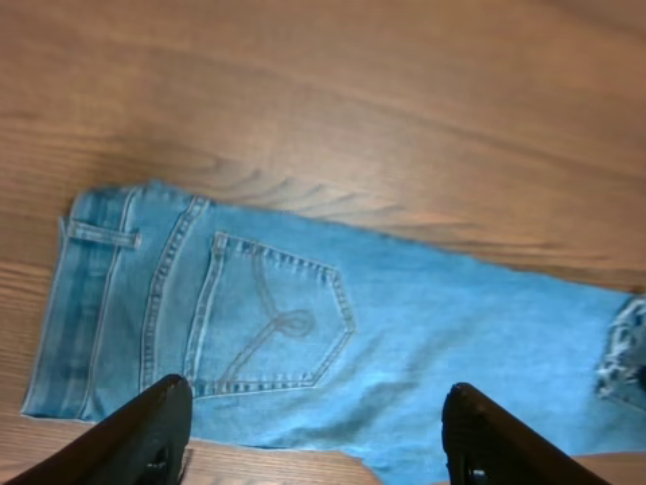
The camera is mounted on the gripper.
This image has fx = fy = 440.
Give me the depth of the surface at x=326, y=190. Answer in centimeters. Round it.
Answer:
44
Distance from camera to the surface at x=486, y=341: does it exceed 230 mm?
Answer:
yes
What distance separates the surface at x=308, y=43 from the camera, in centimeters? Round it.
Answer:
44
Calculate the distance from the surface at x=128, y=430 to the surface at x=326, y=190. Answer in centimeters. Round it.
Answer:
38
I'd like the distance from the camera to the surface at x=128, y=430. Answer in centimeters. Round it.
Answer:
7
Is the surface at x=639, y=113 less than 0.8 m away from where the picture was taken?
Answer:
yes
